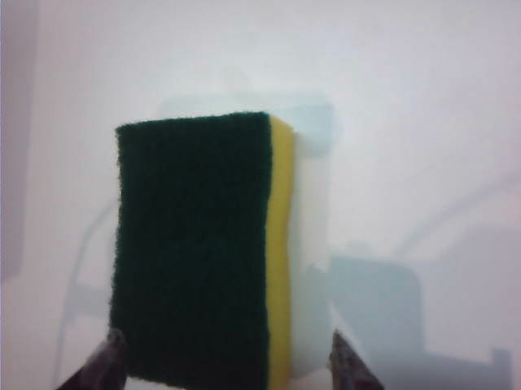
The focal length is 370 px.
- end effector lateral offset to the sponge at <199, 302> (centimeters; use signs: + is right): -1.7
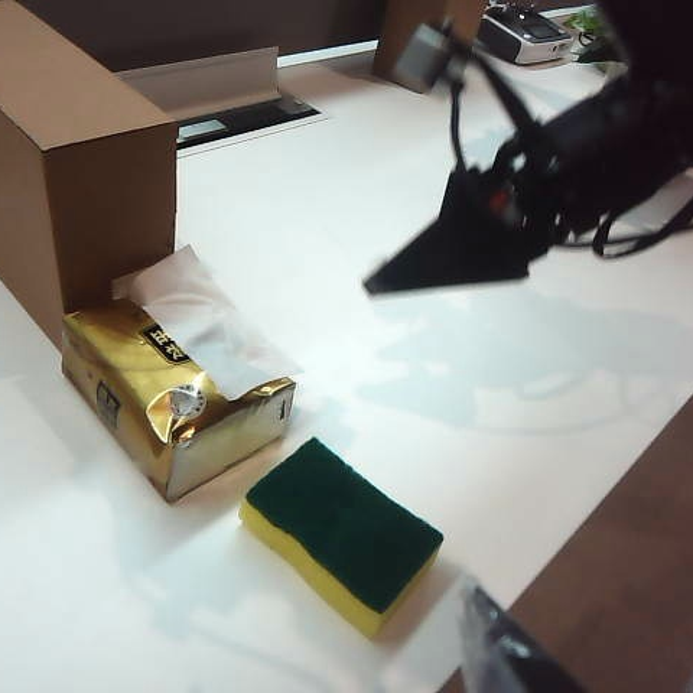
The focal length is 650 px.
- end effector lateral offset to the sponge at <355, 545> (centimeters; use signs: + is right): 5.6
